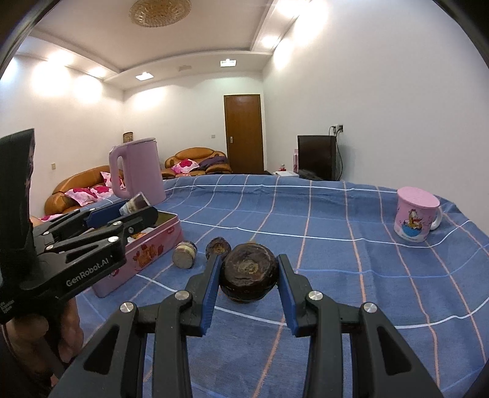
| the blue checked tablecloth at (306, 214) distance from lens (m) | 0.408 |
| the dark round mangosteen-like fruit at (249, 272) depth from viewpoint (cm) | 10.2 |
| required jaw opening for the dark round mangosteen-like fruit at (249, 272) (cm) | 3.8 |
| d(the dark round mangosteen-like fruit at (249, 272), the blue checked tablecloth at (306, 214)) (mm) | 334 |
